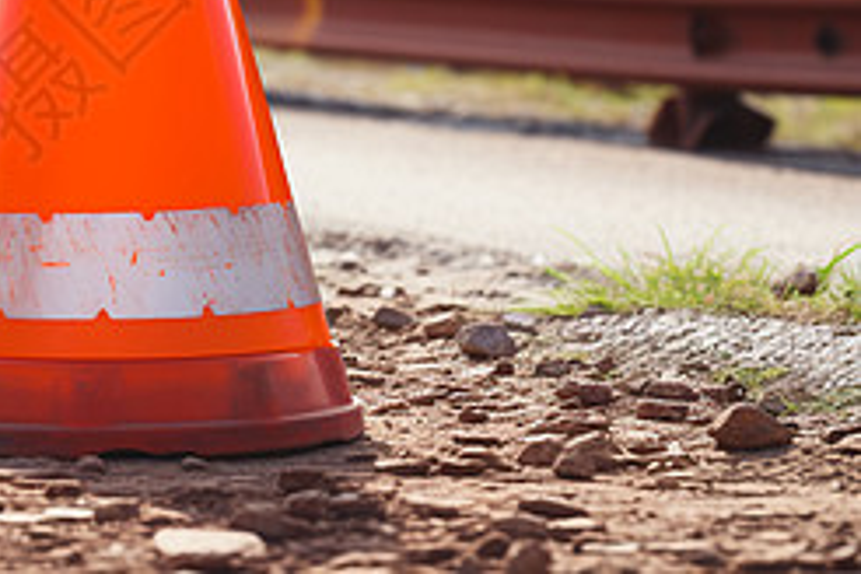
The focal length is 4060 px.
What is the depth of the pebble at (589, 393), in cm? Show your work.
Edges: (556, 393), (615, 393)
True size: about 10.2 cm
Apparent size = 615 - 556 = 59 px
Distance from the camera = focal length * true size / apparent size = 4060 * 10.2 / 59 = 701.9 cm
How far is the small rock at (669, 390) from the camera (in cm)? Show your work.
Edges: (640, 389), (698, 395)
True size: about 10.1 cm
Apparent size = sqrt((698 - 640)^2 + (395 - 389)^2) = 58 px
Distance from the camera = focal length * true size / apparent size = 4060 * 10.1 / 58 = 707.0 cm
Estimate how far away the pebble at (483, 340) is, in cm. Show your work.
Edges: (457, 344), (515, 340)
True size: about 10.9 cm
Apparent size = sqrt((515 - 457)^2 + (344 - 340)^2) = 58 px
Distance from the camera = focal length * true size / apparent size = 4060 * 10.9 / 58 = 763.0 cm
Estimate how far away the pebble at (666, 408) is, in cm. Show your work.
Edges: (634, 408), (690, 411)
True size: about 9.3 cm
Apparent size = sqrt((690 - 634)^2 + (411 - 408)^2) = 56 px
Distance from the camera = focal length * true size / apparent size = 4060 * 9.3 / 56 = 674.2 cm
